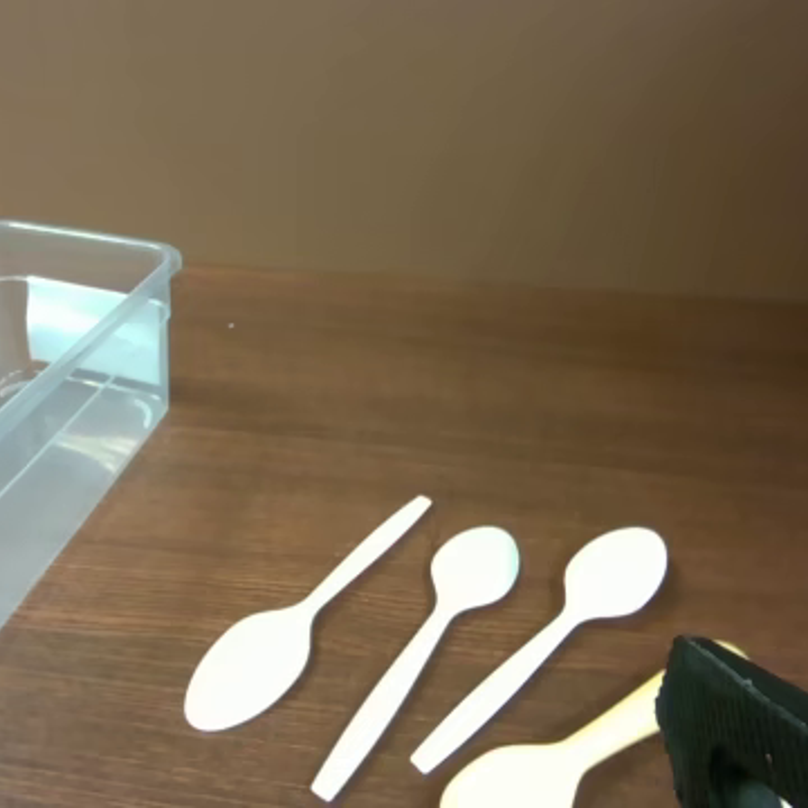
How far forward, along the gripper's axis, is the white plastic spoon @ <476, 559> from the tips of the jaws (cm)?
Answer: 21.8
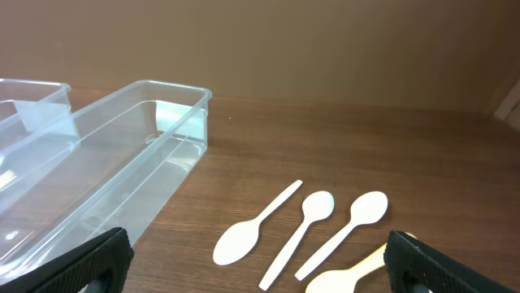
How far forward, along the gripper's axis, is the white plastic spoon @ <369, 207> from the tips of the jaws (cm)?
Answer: 20.4
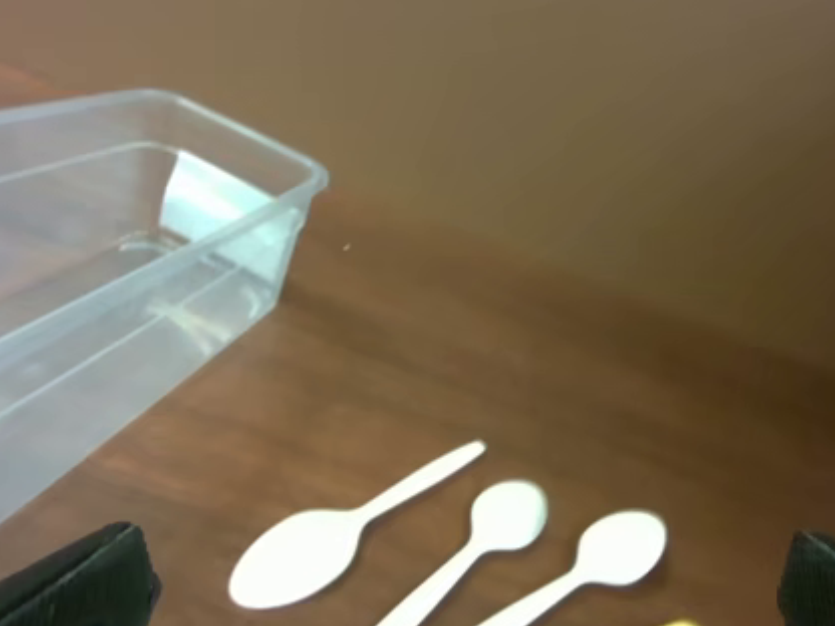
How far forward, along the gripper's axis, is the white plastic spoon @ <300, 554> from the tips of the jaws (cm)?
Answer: 14.9
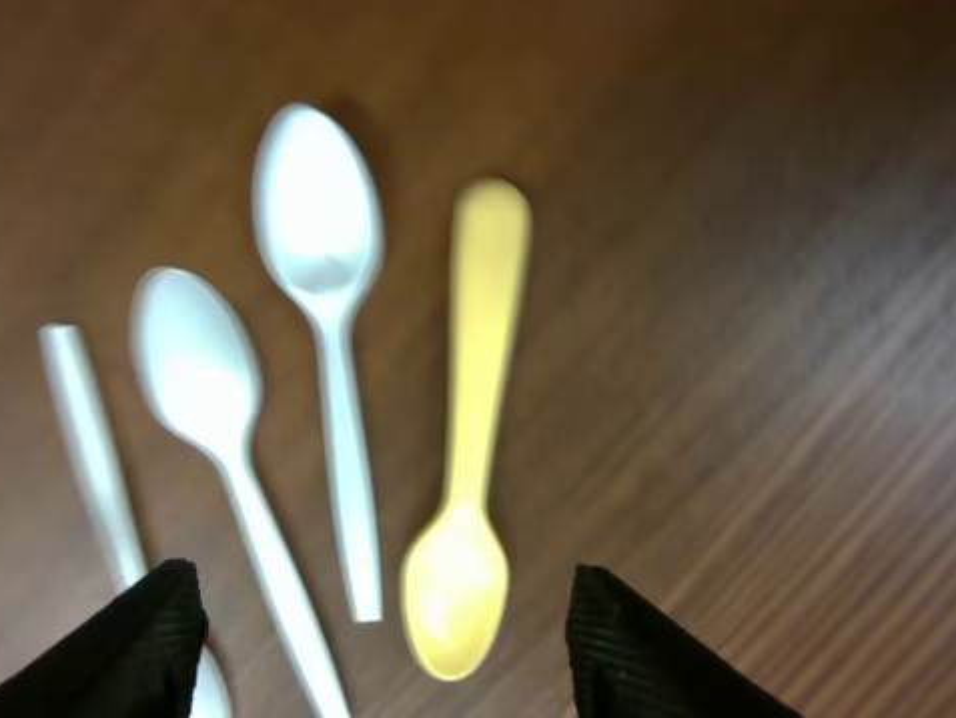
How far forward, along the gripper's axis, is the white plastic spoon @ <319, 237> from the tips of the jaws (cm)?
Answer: 13.2
